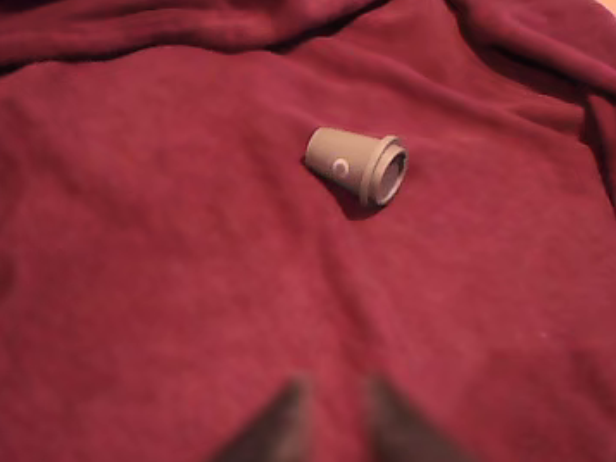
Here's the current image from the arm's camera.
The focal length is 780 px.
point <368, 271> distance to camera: 34.7 centimetres
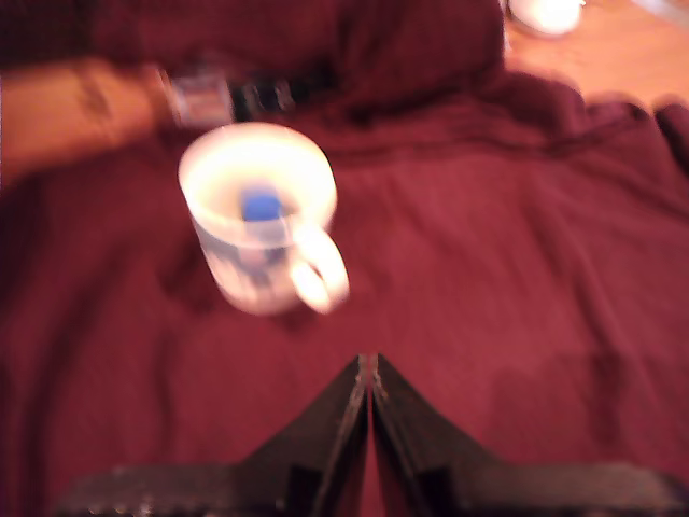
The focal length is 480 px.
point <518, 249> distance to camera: 36.2 centimetres
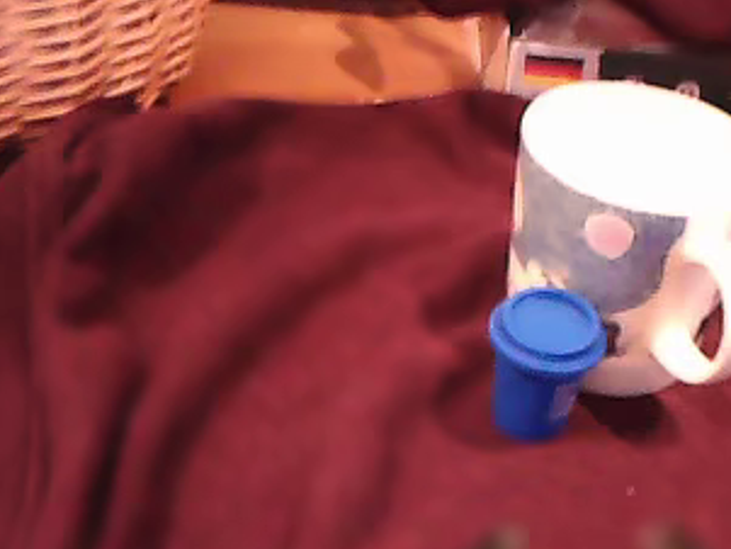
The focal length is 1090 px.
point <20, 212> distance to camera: 37.7 centimetres
